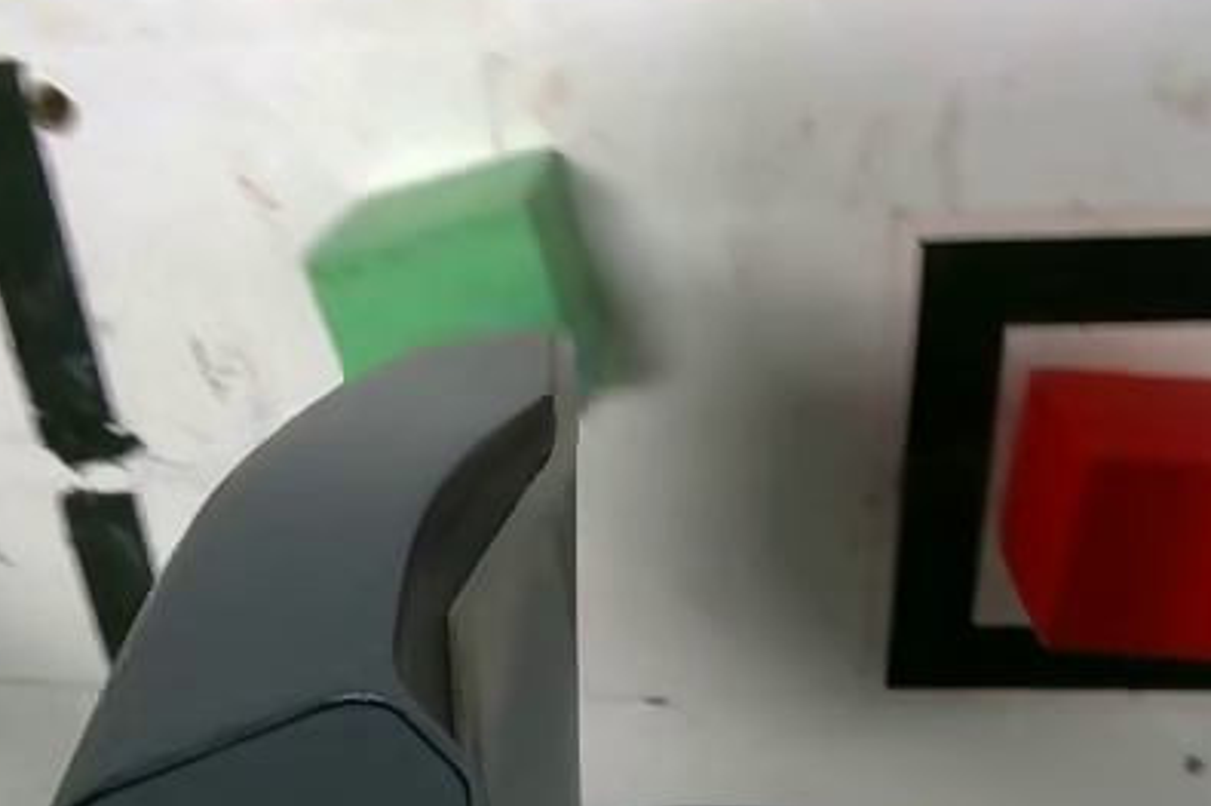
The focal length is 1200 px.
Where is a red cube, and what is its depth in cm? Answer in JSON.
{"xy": [1163, 501], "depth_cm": 20.3}
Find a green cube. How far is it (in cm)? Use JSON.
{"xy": [467, 255], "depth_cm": 19.6}
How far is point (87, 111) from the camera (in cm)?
23.3
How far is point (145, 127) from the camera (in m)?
0.233
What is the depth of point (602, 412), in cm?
25.2
